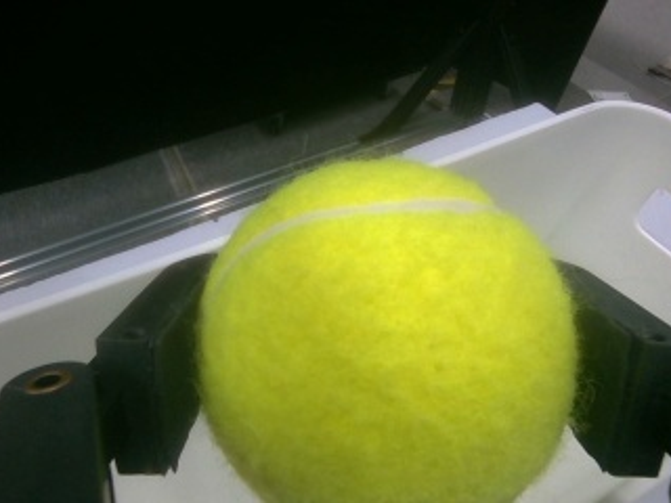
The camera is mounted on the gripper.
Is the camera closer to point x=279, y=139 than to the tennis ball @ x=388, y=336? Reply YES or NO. NO
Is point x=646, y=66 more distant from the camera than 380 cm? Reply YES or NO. NO
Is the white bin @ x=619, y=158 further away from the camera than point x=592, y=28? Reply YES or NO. NO
